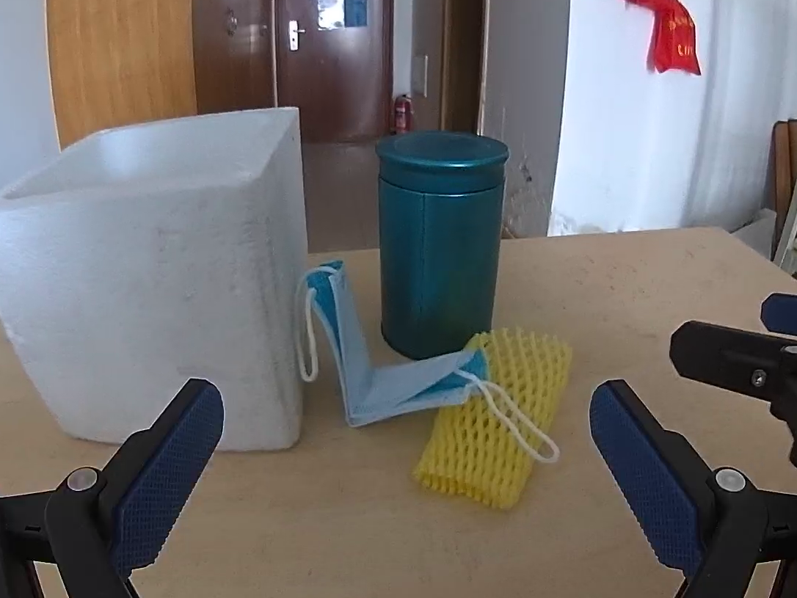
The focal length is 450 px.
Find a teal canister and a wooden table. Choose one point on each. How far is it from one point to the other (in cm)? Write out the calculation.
Teal canister: pixel (439, 249), depth ≈ 27.4 cm
Wooden table: pixel (365, 564), depth ≈ 17.4 cm
Offset across the image ≈ 15.2 cm
Depth offset = 27.4 - 17.4 = 10.0 cm
Total distance = √(offset across the image² + depth offset²) = √(15.2² + 10.0²) = 18.2 cm
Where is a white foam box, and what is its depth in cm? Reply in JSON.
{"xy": [145, 285], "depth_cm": 17.3}
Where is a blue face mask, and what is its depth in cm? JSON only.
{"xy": [380, 373], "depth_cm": 27.9}
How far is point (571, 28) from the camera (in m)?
1.33
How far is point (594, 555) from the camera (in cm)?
17.0
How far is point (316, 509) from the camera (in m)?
0.20
